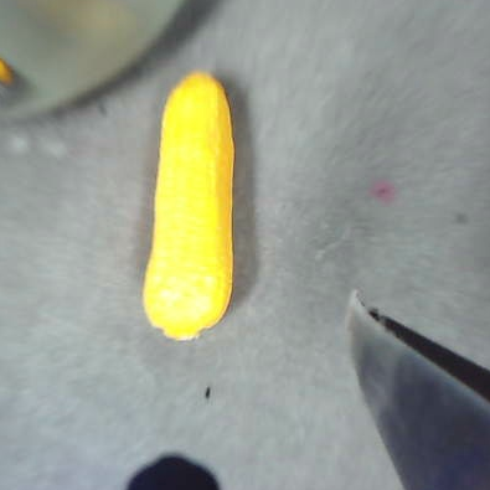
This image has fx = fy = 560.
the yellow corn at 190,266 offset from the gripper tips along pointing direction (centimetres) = 11.4
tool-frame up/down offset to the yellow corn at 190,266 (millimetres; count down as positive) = 46
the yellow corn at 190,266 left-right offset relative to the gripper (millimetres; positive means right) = 11
